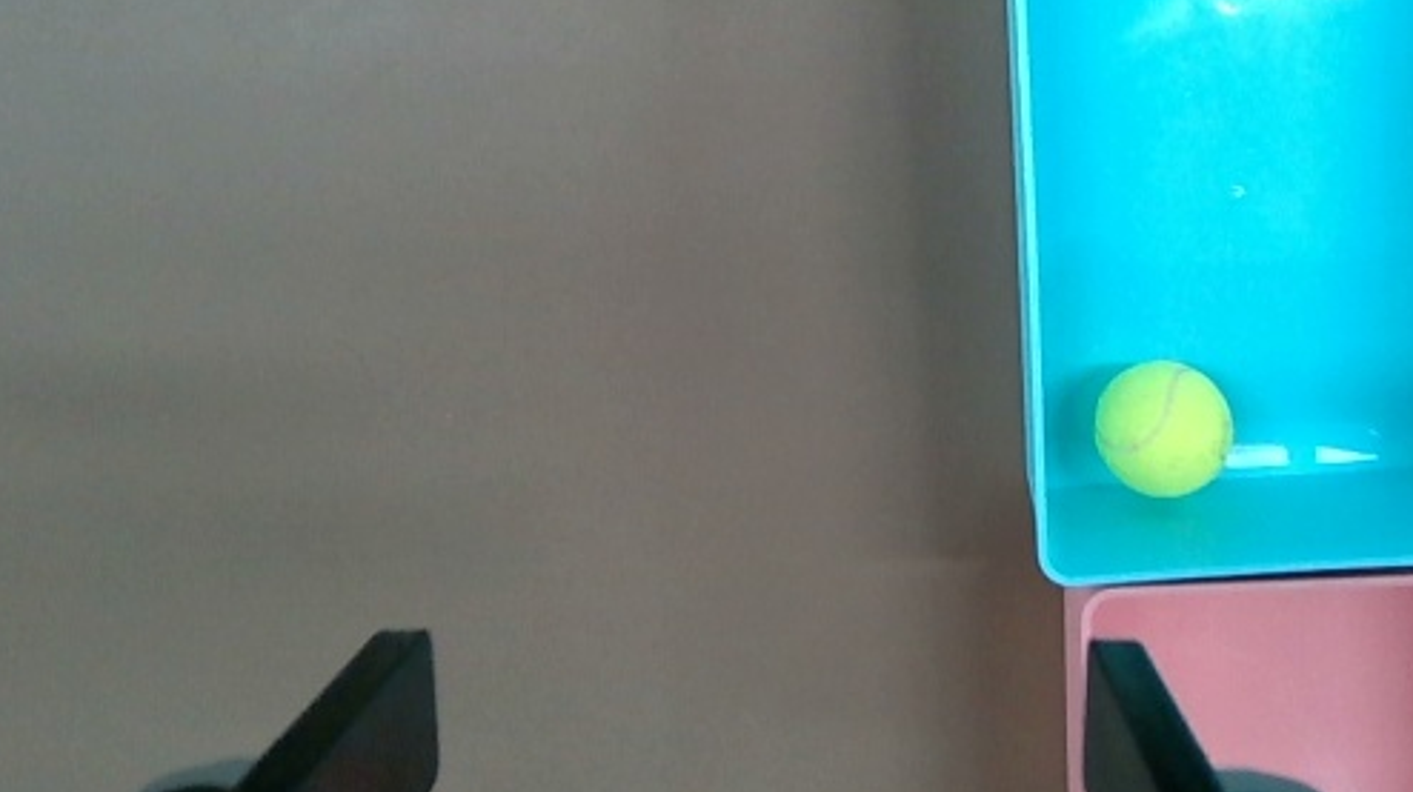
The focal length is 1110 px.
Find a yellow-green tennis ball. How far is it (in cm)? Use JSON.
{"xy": [1162, 413], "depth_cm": 52.5}
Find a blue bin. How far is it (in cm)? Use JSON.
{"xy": [1308, 35], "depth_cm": 55.4}
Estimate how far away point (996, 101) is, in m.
0.561
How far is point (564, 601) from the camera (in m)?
0.597
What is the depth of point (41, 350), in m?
0.586
